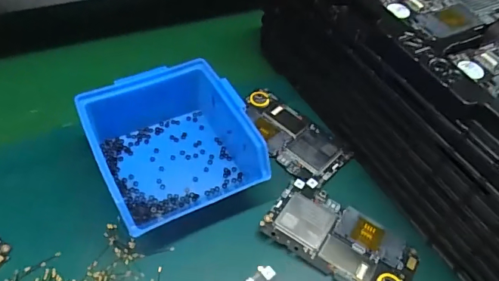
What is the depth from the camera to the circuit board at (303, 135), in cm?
42.4
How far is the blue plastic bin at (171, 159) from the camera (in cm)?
37.7
